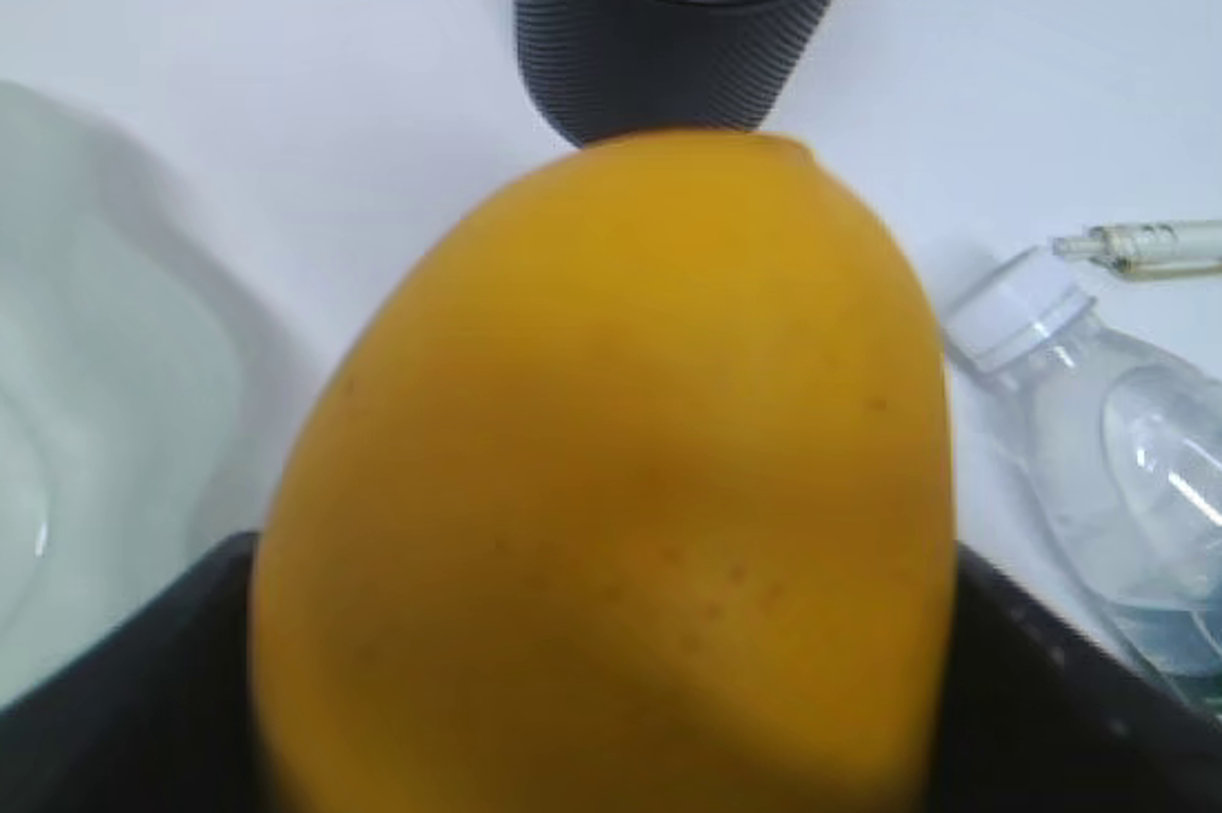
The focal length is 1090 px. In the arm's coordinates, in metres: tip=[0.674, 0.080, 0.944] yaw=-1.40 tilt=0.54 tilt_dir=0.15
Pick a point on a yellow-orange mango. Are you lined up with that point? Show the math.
Yellow-orange mango: at (612, 540)
Going straight down, the gripper lands at: (587, 610)
Gap right in the image ≈ 0.000 m
Gap up in the image ≈ 0.008 m
Image right, in the arm's axes = (cos(yaw), sin(yaw)) = (cos(-1.40), sin(-1.40)) = (0.170, -0.985)
Image up, in the arm's axes = (-sin(yaw), cos(yaw)) = (0.985, 0.170)
Move = gap right × image right + gap up × image up = 0.000 × (0.170, -0.985) + 0.008 × (0.985, 0.170) = (0.008, 0.001) m
New position = tip + move = (0.674, 0.080) + (0.008, 0.001) = (0.682, 0.081) m
Distance to move = √(0.008² + 0.001²) = 0.008 m
Lined up (within 0.02 m)? 0.008 < 0.02, so yes
